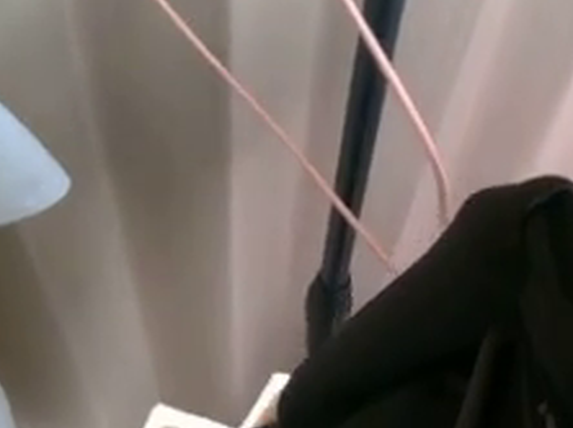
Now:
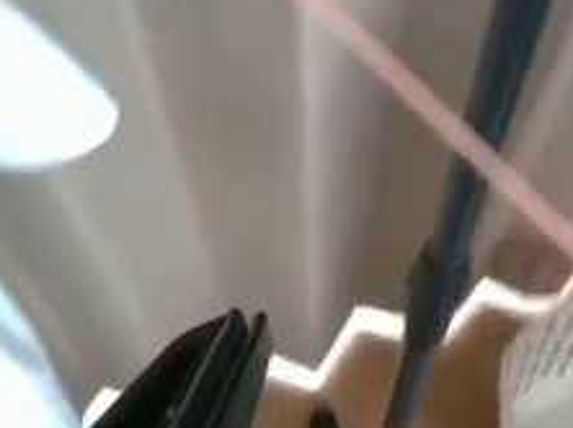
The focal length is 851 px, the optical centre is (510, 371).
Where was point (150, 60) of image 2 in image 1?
[97, 140]
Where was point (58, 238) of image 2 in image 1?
[15, 286]
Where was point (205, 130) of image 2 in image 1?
[140, 196]
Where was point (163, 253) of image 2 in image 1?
[100, 304]
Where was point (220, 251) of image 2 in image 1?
[149, 303]
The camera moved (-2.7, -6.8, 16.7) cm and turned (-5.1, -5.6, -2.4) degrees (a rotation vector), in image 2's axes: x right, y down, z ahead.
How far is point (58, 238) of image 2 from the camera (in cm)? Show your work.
In image 1: (15, 286)
Lens distortion: too large to triangulate
Depth ≈ 69.7 cm
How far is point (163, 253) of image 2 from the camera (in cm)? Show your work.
In image 1: (100, 304)
Lens distortion: small
Corrected for the turn = (100, 304) rotated by (5.1, 5.6, 2.4) degrees = (199, 216)
Shift in y = 216 − 253 = -37 px
Pixels from centre = 216 − 371 = -155 px
Depth = (focal length × move down − pixels from centre × move ahead) ÷ shift = (851 × (-6.8) − (-155) × 16.7) ÷ (-37) = (-5786.8 − (-2588.5)) ÷ (-37) = -3198.3 ÷ (-37) = 86.4 cm
